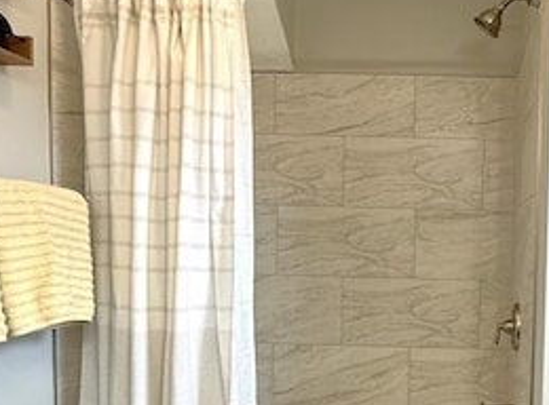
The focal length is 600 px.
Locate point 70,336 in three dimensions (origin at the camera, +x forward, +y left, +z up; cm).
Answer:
(202, 61, -43)

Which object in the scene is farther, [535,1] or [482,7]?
[482,7]

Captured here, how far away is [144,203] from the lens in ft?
6.09

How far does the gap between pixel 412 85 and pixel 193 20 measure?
3.49ft

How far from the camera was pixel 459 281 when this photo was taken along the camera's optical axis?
2.48 m

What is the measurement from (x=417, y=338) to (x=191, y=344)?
111 cm

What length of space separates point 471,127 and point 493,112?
0.11m

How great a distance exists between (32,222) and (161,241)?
34cm

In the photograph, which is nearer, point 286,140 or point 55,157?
point 55,157

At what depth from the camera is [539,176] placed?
63.7 inches

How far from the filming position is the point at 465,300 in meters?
2.47

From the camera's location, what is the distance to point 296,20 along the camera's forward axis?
2656mm

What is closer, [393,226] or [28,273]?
[28,273]

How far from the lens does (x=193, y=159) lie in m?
1.83

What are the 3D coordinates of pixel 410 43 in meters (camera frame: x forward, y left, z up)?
(2.57, -0.60, 0.69)

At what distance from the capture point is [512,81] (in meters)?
2.44

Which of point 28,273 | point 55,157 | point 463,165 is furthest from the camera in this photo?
point 463,165

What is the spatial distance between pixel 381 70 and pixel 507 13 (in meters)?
0.58

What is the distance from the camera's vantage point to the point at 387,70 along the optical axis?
101 inches

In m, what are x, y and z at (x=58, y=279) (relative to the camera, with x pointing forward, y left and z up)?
(1.73, 0.55, -0.21)

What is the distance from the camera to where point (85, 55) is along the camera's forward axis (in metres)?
1.96

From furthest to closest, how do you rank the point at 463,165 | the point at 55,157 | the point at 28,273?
the point at 463,165
the point at 55,157
the point at 28,273

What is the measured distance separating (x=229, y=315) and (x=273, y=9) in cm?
119
